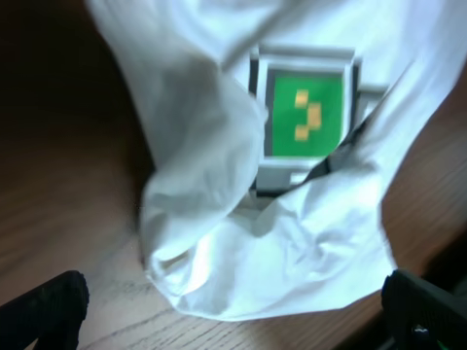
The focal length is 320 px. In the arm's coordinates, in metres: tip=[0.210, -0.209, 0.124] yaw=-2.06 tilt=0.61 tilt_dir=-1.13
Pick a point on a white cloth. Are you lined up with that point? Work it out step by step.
White cloth: at (248, 262)
Going straight down, the gripper lands at: (169, 233)
Offset right in the picture: about 0.059 m
Offset up in the picture: about -0.025 m
Picture right, in the arm's axes = (cos(yaw), sin(yaw)) = (cos(-2.06), sin(-2.06)) = (-0.470, -0.883)
Picture up, in the arm's axes = (-sin(yaw), cos(yaw)) = (0.883, -0.470)
Move = offset right * picture right + offset up * picture up = 0.059 * (-0.470, -0.883) + (-0.025) * (0.883, -0.470) = (-0.050, -0.040) m
New position = tip + move = (0.210, -0.209) + (-0.050, -0.040) = (0.160, -0.249) m
Length of the move = sqrt((-0.050)^2 + (-0.040)^2) = 0.064 m
Lined up (within 0.02 m)? 0.064 >= 0.02, so no
